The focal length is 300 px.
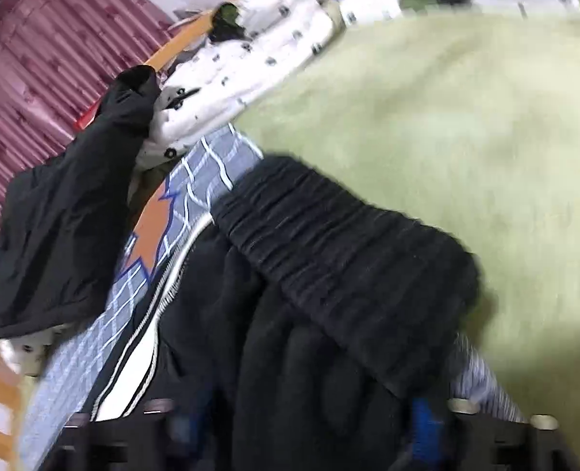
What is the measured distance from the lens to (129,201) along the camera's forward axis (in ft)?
1.70

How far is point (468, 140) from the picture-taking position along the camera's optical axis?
16.2 cm

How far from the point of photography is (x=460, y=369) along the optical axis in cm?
8.8

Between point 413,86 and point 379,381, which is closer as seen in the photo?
point 379,381

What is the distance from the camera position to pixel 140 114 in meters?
0.48

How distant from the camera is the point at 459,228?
0.13 meters

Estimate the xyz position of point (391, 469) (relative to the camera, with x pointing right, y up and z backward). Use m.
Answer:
(0.035, -0.082, -0.076)

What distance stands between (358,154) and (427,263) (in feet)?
0.47

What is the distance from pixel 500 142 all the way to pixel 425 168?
2.16 inches

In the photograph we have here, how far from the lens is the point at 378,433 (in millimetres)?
81

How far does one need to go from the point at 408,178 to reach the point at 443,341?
11.4 cm

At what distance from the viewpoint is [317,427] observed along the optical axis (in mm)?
86

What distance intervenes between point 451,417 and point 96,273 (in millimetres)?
472

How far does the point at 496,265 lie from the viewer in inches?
4.30

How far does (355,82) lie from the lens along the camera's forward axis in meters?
0.32

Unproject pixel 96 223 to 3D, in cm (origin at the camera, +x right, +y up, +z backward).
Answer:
(-30.3, 2.7, -39.3)

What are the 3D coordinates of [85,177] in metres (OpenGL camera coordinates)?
(-0.324, 0.102, -0.385)

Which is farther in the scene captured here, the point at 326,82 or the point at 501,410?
the point at 326,82

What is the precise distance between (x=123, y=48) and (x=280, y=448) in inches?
101.05

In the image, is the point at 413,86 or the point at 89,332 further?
the point at 89,332

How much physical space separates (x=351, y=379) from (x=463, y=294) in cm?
5.1

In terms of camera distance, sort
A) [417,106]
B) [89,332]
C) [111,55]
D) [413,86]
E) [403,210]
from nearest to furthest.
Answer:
[403,210]
[417,106]
[413,86]
[89,332]
[111,55]

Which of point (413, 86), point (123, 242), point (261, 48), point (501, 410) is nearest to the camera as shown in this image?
point (501, 410)
